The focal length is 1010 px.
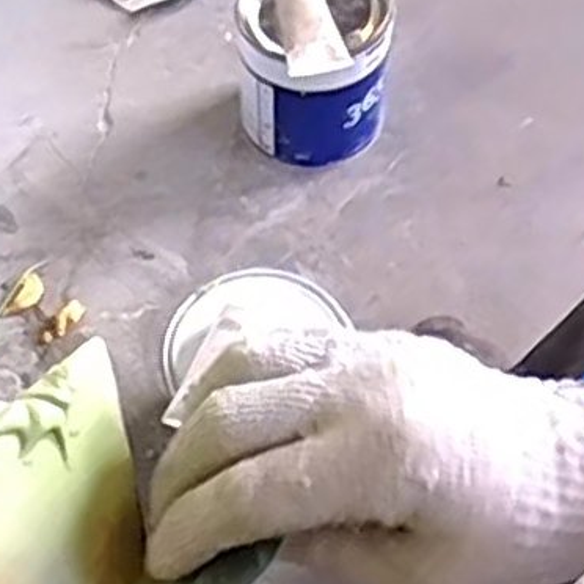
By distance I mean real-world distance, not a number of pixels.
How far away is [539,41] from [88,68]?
0.501 m

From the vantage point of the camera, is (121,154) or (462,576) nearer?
(462,576)

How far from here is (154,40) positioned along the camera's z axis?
1.171 metres

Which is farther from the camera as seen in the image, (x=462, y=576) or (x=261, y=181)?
(x=261, y=181)

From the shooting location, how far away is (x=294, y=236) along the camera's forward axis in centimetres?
101.0

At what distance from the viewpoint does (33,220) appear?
103.6cm

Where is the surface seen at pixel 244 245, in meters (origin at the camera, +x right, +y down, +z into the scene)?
(-0.048, -0.046, 1.010)

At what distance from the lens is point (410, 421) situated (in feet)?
0.922

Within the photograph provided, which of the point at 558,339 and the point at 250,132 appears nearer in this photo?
the point at 558,339

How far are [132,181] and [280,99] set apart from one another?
177mm

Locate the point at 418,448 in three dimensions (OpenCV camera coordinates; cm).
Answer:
(3.4, 4.3, 27.8)

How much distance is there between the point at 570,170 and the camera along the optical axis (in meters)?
1.029

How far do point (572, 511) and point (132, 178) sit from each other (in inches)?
32.25

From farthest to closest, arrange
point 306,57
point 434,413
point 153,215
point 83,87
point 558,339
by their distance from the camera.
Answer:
point 83,87 > point 153,215 > point 306,57 > point 558,339 > point 434,413

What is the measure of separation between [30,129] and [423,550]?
91.2 cm

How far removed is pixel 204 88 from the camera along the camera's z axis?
112.3 cm

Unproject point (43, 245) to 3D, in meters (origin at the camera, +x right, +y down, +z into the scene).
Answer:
(-0.253, -0.047, 1.021)

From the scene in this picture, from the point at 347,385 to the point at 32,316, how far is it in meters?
0.728

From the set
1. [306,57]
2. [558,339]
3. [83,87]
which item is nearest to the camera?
[558,339]

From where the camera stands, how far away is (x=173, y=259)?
100.3 cm

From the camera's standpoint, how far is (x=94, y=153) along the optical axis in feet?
3.547

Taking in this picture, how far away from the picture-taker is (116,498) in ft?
1.068
